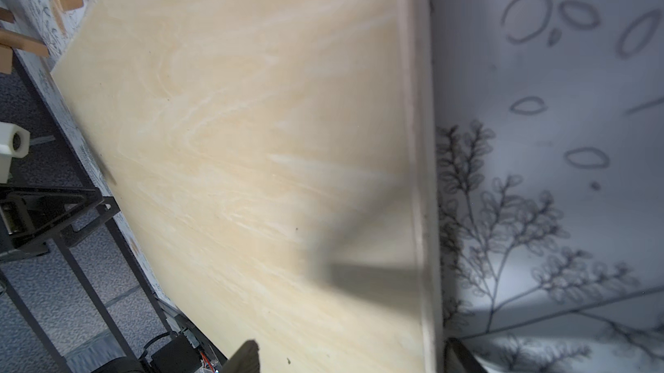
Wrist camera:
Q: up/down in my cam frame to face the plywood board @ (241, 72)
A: up
